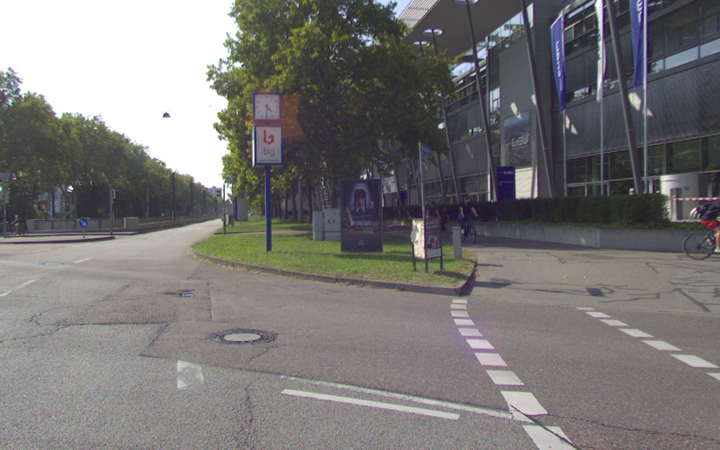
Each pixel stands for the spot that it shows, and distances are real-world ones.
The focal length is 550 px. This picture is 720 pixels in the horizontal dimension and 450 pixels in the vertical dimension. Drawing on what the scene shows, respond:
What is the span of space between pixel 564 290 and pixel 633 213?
1055cm

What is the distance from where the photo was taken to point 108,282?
38.3 feet

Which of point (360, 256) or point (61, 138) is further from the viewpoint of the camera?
point (61, 138)

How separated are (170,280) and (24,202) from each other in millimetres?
65482

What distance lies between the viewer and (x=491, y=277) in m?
13.0

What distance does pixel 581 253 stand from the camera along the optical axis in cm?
1750

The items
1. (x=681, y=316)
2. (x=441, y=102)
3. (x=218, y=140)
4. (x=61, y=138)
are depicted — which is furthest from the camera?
(x=61, y=138)

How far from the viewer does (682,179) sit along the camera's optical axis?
33.1 metres

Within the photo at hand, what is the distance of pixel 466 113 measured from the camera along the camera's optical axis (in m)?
63.9

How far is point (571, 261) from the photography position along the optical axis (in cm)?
1561

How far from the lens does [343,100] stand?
2784 centimetres

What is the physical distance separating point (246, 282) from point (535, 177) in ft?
127

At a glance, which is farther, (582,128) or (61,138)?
(61,138)

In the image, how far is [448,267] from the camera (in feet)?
43.6

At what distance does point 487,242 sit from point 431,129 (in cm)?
808

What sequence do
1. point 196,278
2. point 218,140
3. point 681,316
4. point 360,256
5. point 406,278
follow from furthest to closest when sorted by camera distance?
point 218,140
point 360,256
point 196,278
point 406,278
point 681,316

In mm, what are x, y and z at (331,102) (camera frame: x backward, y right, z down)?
(-27709, -1504, -6025)

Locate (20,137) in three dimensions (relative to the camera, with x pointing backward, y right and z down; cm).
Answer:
(-5188, -3401, -856)

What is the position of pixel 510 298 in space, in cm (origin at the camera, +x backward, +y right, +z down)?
(-1058, 276, 130)

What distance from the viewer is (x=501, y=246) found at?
2151 cm

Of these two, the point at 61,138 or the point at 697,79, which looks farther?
the point at 61,138

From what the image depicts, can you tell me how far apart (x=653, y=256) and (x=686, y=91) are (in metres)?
21.4

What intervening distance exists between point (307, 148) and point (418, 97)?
6148mm
